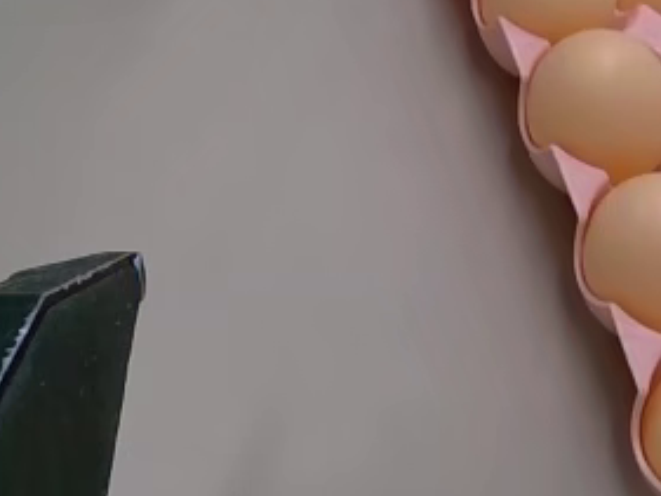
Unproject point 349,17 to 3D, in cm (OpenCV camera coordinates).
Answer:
(0.6, -7.4, 29.7)

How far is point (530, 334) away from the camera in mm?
251

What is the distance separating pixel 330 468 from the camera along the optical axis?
0.721ft

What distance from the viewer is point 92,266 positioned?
9.6 centimetres

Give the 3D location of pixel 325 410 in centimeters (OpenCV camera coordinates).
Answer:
(-0.1, 4.0, 22.7)

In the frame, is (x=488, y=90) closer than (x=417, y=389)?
No

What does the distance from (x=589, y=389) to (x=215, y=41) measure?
148 millimetres

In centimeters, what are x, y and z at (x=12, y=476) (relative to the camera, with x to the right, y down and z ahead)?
(-2.3, 1.6, 6.7)

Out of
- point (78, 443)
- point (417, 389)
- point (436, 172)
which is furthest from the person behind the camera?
point (436, 172)

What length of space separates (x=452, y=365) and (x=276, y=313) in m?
0.048

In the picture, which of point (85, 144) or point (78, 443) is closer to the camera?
point (78, 443)

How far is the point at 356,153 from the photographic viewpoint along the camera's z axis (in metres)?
0.270

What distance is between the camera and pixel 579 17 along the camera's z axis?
0.845ft

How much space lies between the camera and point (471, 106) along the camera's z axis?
0.289 meters

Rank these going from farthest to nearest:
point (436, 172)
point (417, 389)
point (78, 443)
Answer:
point (436, 172) > point (417, 389) > point (78, 443)

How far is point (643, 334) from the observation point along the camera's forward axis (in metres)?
0.219

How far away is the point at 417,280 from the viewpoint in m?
0.253

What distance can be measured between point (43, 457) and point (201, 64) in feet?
0.699

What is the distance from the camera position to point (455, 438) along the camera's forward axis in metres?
0.230

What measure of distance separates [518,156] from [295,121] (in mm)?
70

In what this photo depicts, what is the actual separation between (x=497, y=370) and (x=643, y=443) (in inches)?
1.68

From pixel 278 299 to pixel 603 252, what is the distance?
0.082 metres
